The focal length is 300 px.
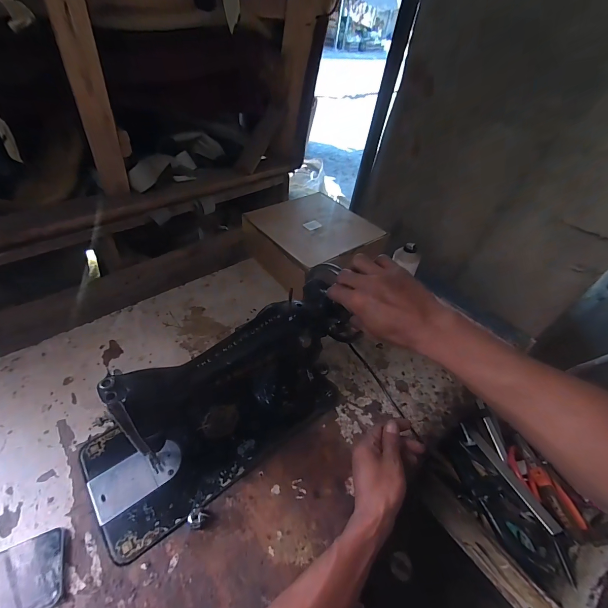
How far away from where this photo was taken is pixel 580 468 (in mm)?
227

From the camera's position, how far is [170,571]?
1.136ft

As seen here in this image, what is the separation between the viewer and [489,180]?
2.202 ft

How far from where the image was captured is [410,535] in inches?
38.79

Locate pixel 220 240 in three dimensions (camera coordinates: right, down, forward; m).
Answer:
(-0.237, -0.178, 0.857)

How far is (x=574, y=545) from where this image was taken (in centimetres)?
48.8

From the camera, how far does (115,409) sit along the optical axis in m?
0.30

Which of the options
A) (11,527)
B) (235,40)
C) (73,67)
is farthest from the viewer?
(235,40)

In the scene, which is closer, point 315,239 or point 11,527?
point 11,527

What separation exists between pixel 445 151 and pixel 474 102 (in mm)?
105

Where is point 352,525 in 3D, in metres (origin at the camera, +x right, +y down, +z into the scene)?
(0.055, 0.255, 0.343)

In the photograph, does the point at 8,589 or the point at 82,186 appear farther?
the point at 82,186

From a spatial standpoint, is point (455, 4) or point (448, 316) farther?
point (455, 4)

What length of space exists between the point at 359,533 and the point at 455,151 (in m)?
0.77

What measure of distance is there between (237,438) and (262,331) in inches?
7.61

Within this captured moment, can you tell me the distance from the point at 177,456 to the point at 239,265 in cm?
44.4

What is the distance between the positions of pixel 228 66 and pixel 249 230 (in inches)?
16.32

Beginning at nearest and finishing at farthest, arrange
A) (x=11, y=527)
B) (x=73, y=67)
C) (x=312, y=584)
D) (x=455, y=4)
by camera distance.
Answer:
(x=312, y=584) < (x=11, y=527) < (x=73, y=67) < (x=455, y=4)

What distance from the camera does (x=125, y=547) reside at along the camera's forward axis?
0.36m

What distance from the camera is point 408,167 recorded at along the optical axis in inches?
32.55

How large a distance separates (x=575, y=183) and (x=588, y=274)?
0.18 meters

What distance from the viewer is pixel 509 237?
2.192 ft

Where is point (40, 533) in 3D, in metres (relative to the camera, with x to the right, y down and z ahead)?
(-0.324, 0.283, 0.359)
